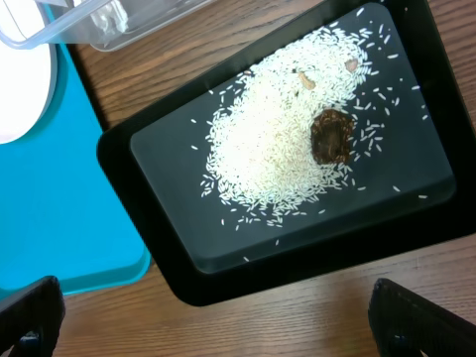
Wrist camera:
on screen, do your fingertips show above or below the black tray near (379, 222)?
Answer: below
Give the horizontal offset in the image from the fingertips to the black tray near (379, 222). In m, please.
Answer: right by 0.139 m
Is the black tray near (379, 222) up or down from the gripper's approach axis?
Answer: down
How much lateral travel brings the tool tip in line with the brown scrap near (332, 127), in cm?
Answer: right by 9.3 cm
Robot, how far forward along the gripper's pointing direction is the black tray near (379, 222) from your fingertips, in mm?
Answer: about 162 mm
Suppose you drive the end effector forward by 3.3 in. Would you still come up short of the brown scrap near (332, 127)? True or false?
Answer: true
